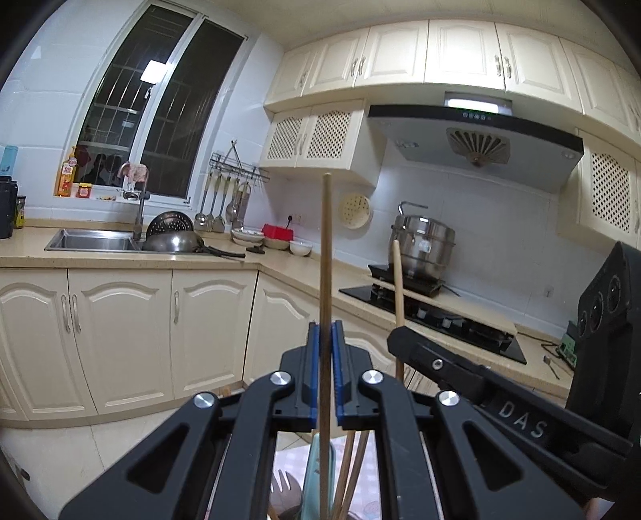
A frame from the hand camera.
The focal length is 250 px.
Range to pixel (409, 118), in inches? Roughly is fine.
31 inches.
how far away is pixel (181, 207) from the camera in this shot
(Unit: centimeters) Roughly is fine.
131 centimeters.
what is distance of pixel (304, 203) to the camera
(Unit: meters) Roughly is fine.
1.74 meters.
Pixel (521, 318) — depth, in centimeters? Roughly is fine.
93 centimeters.
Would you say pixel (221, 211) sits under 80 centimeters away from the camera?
No.
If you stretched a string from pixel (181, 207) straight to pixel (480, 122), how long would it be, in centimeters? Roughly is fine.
159 centimeters.
